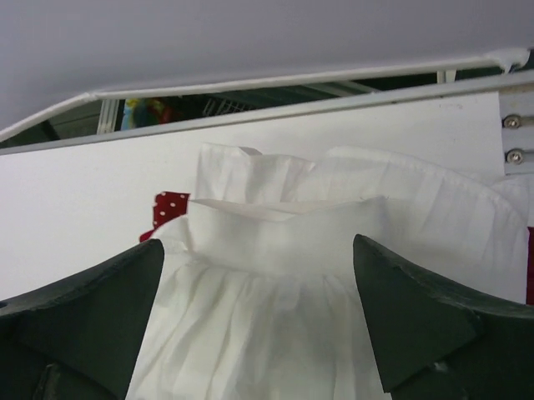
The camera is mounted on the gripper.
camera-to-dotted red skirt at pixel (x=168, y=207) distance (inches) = 11.2
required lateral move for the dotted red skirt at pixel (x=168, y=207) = left
